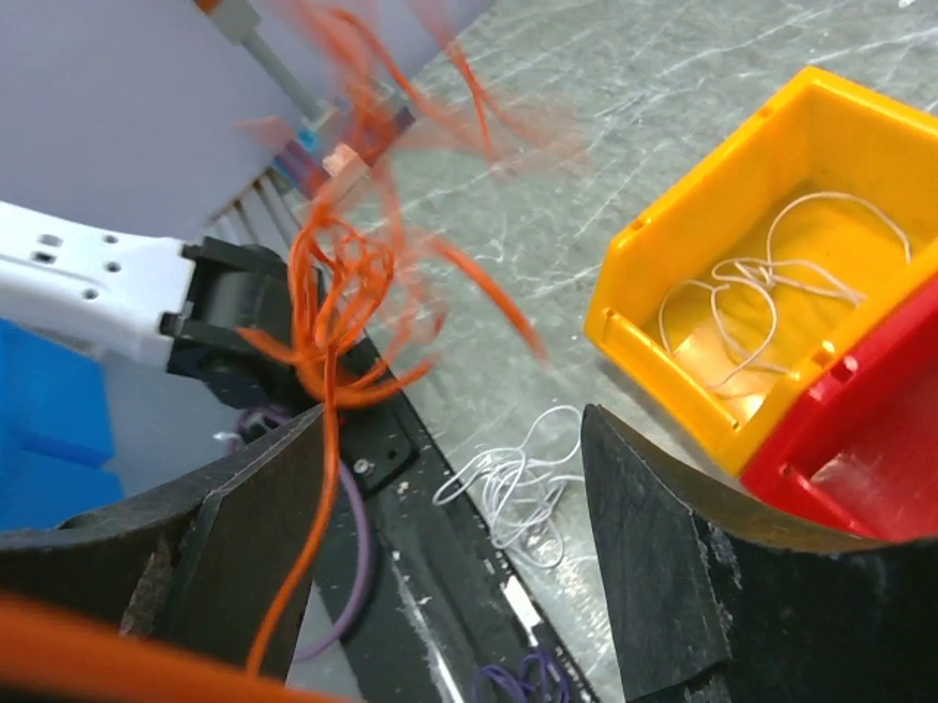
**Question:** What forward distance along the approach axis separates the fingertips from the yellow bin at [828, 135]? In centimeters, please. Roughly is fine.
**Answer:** about 21 centimetres

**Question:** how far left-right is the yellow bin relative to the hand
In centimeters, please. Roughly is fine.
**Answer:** 19 centimetres right

